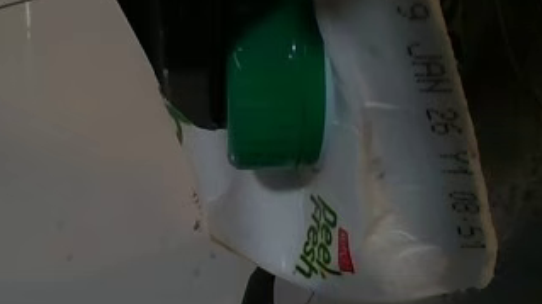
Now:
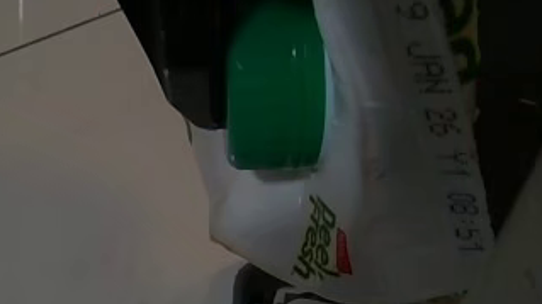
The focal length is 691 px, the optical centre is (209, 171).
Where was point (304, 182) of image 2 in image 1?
moved
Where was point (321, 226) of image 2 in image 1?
on the gripper
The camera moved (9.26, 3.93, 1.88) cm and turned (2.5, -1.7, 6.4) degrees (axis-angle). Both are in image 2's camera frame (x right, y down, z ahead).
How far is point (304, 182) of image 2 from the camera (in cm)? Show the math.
Match in image 1: it moved, so can't triangulate
Depth by eye ≈ 10.0 cm
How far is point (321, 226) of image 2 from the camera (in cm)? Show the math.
Match in image 1: it moves with the camera, so can't triangulate
Depth by eye ≈ 10.0 cm
